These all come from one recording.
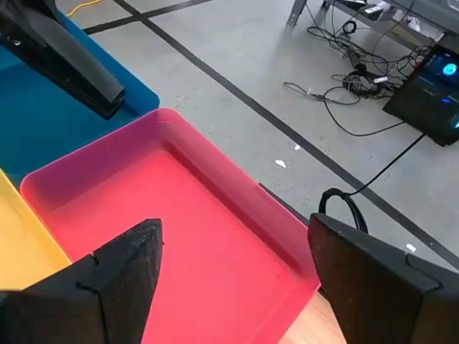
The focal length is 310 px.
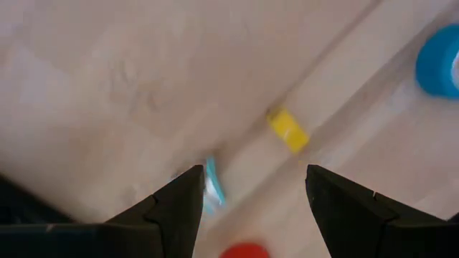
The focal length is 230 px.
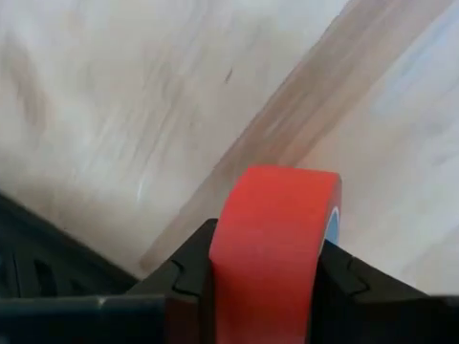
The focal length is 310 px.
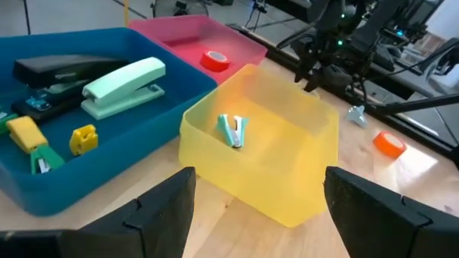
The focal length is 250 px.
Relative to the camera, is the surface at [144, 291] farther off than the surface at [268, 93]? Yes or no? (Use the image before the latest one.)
No
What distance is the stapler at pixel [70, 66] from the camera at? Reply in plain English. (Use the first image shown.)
The depth of the stapler at pixel [70, 66] is 32.1 cm.
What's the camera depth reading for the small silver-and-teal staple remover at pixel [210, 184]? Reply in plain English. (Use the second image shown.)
The small silver-and-teal staple remover at pixel [210, 184] is at a depth of 21.3 cm.
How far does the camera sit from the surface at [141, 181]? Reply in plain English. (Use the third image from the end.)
By my estimate, the surface at [141, 181] is 22.2 cm from the camera.
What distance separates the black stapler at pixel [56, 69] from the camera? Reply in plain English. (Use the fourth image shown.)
The distance between the lens and the black stapler at pixel [56, 69] is 27.5 cm.
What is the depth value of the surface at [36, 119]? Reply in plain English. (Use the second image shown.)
The picture puts the surface at [36, 119] at a depth of 20.1 cm.
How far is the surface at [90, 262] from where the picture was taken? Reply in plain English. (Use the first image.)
The camera is separated from the surface at [90, 262] by 6.7 cm.
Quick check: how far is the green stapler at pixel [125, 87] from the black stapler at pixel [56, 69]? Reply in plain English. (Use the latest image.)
The distance from the green stapler at pixel [125, 87] to the black stapler at pixel [56, 69] is 7.5 cm.
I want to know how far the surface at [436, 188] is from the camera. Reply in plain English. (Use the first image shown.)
The estimated depth of the surface at [436, 188] from the camera is 179.6 cm.
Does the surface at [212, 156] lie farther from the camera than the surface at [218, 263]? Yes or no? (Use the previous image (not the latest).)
Yes
